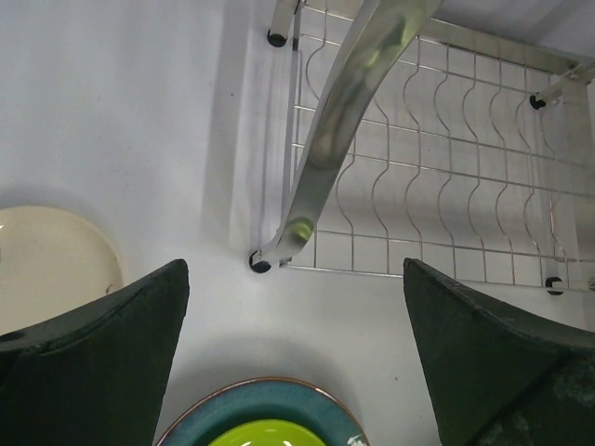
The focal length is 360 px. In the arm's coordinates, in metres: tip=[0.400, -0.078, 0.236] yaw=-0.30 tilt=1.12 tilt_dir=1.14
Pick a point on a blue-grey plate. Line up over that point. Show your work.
Blue-grey plate: pixel (263, 399)
Where the gripper would land: (239, 290)
Offset right in the image: about 0.022 m
Offset up in the image: about -0.097 m
Image right, in the arm's axes = (cos(yaw), sin(yaw)) = (cos(-0.30), sin(-0.30)) = (0.955, -0.296)
Image up, in the arm's axes = (-sin(yaw), cos(yaw)) = (0.296, 0.955)
Move = offset right * image right + offset up * image up = 0.022 * (0.955, -0.296) + (-0.097) * (0.296, 0.955) = (-0.008, -0.099) m
Target = tip + move = (0.400, -0.078) + (-0.008, -0.099) = (0.392, -0.177) m
Length of the move = sqrt((-0.008)^2 + (-0.099)^2) = 0.099 m
Already lined up (within 0.02 m)? 0.099 >= 0.02, so no
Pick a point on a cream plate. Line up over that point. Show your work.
Cream plate: pixel (59, 264)
Where the gripper would land: (239, 290)
Offset right in the image: about -0.161 m
Offset up in the image: about 0.022 m
Image right, in the arm's axes = (cos(yaw), sin(yaw)) = (cos(-0.30), sin(-0.30)) = (0.955, -0.296)
Image up, in the arm's axes = (-sin(yaw), cos(yaw)) = (0.296, 0.955)
Move = offset right * image right + offset up * image up = -0.161 * (0.955, -0.296) + 0.022 * (0.296, 0.955) = (-0.147, 0.069) m
Target = tip + move = (0.400, -0.078) + (-0.147, 0.069) = (0.253, -0.009) m
Length of the move = sqrt((-0.147)^2 + 0.069^2) = 0.162 m
Already lined up (within 0.02 m)? 0.162 >= 0.02, so no
